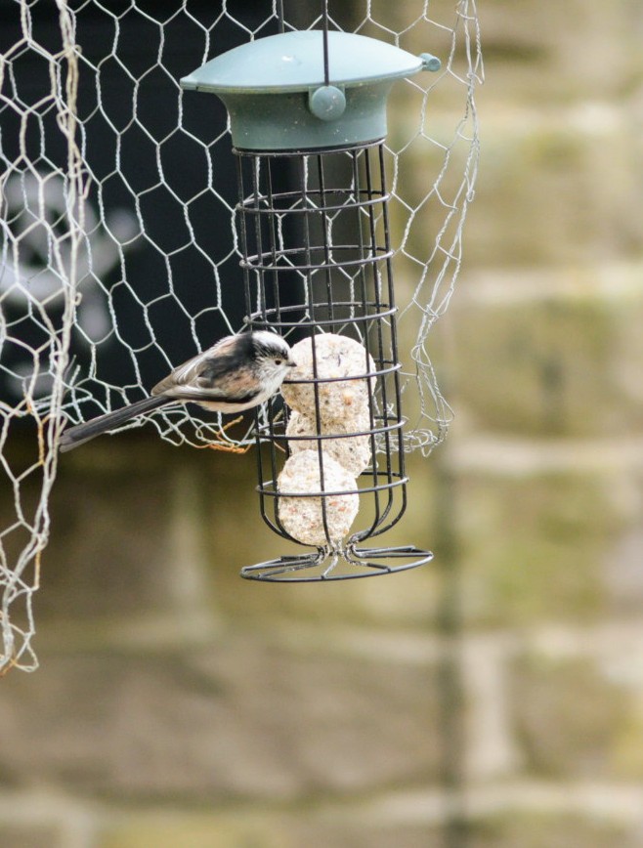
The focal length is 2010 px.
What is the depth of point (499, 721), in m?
1.643
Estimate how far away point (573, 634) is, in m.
1.632
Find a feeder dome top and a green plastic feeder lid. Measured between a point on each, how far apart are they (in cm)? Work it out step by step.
Feeder dome top: pixel (302, 64), depth ~ 118.1 cm
Green plastic feeder lid: pixel (300, 92), depth ~ 118.6 cm
Gap in the image plane ~ 1.5 cm
Depth gap = 118.6 - 118.1 = 0.5 cm
Total distance = sqrt(gap in the image plane**2 + depth gap**2) = sqrt(1.5**2 + 0.5**2) = 1.6 cm
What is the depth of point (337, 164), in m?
1.461
